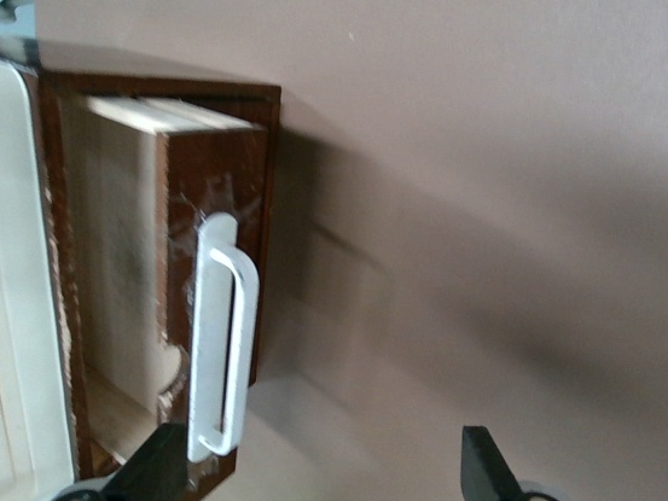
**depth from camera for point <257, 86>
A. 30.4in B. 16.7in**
B.

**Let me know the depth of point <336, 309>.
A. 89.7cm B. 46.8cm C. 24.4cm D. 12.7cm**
B.

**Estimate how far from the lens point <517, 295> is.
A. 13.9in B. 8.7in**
A.

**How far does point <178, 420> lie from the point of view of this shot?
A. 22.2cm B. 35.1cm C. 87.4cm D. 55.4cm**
B.

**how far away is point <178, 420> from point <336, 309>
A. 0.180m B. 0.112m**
A.

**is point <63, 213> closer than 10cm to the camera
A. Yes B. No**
B.

